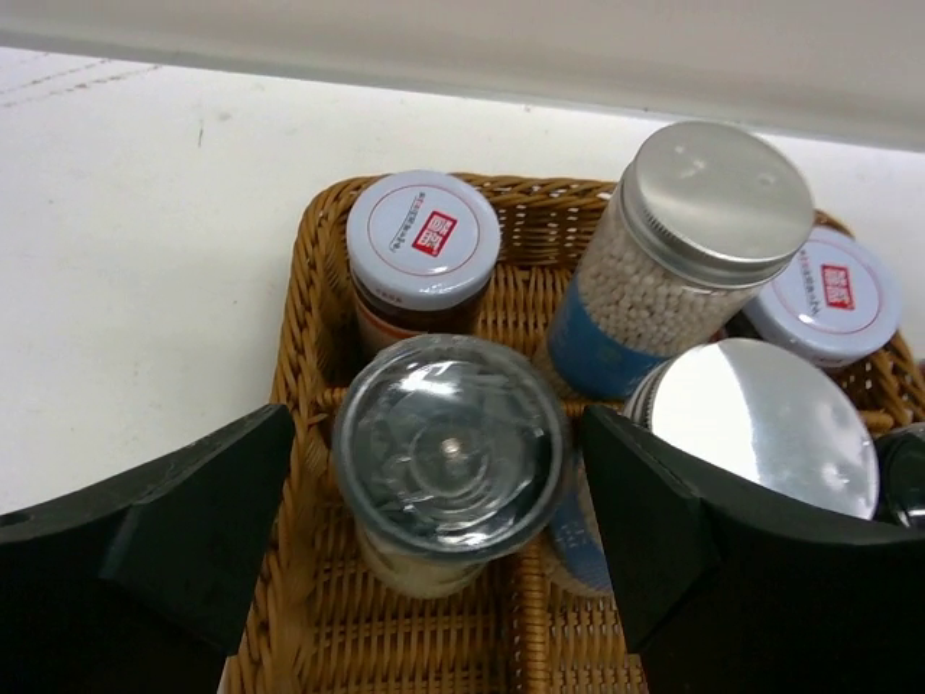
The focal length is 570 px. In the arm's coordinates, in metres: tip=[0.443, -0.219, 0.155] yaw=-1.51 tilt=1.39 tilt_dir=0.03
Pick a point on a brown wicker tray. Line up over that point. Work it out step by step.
Brown wicker tray: at (328, 632)
Spot straight below the gripper: (433, 418)
Offset right in the picture: about -0.033 m
Offset up in the picture: about -0.046 m
Picture right, in the arm's axes = (cos(yaw), sin(yaw)) = (cos(-1.51), sin(-1.51)) = (0.061, -0.998)
Picture up, in the arm's axes = (-sin(yaw), cos(yaw)) = (0.998, 0.061)
Move = offset right * picture right + offset up * picture up = -0.033 * (0.061, -0.998) + (-0.046) * (0.998, 0.061) = (-0.048, 0.030) m
New position = tip + move = (0.443, -0.219) + (-0.048, 0.030) = (0.395, -0.189) m
Length of the move = sqrt((-0.048)^2 + 0.030^2) = 0.057 m
Lined up already (within 0.02 m)? 0.057 >= 0.02, so no
